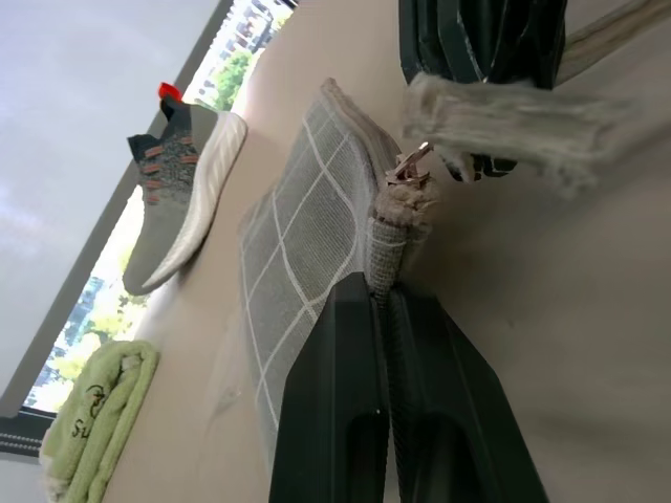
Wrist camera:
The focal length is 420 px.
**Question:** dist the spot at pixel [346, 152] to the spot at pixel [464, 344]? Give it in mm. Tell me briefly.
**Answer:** Best guess: 97 mm.

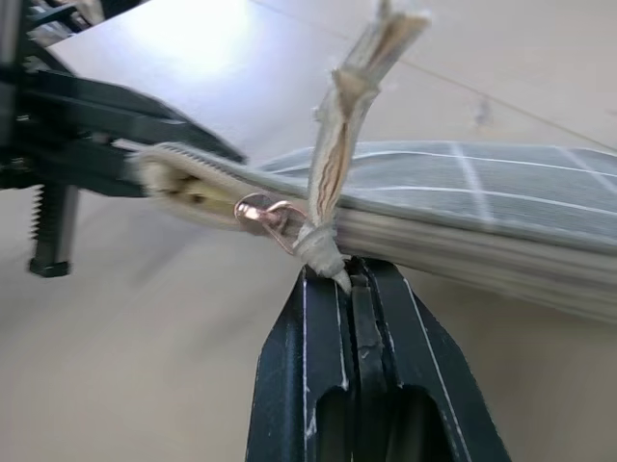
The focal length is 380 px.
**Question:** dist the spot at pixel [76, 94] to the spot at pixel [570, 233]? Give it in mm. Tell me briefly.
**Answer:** Best guess: 148 mm.

